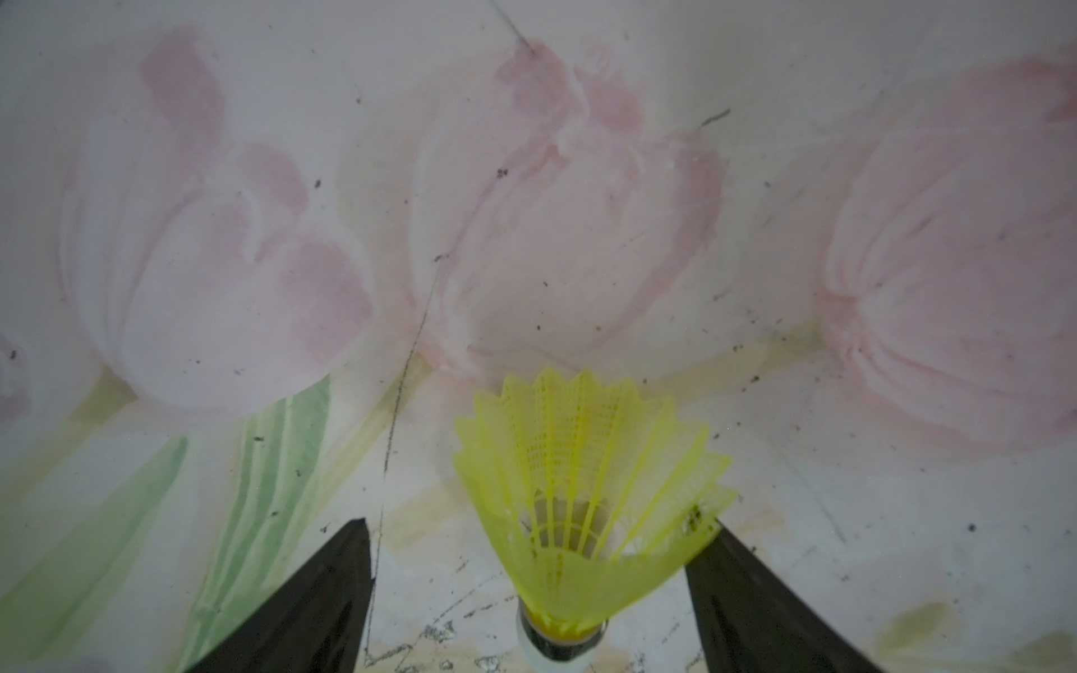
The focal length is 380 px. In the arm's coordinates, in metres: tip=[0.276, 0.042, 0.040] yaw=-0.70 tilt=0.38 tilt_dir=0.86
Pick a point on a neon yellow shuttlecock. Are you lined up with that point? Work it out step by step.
Neon yellow shuttlecock: pixel (600, 496)
Where the gripper would land: (529, 483)
Offset right in the picture ≈ 0.023 m
Offset up in the picture ≈ -0.004 m
Picture right, in the arm's axes = (cos(yaw), sin(yaw)) = (cos(-0.70), sin(-0.70)) = (0.765, -0.644)
Picture up, in the arm's axes = (-sin(yaw), cos(yaw)) = (0.644, 0.765)
Move = offset right × picture right + offset up × picture up = 0.023 × (0.765, -0.644) + (-0.004) × (0.644, 0.765) = (0.015, -0.018) m
New position = tip + move = (0.276, 0.042) + (0.015, -0.018) = (0.291, 0.024) m
Length of the move = √(0.015² + (-0.018)²) = 0.023 m
Lined up (within 0.02 m)? 0.023 ≥ 0.02, so no
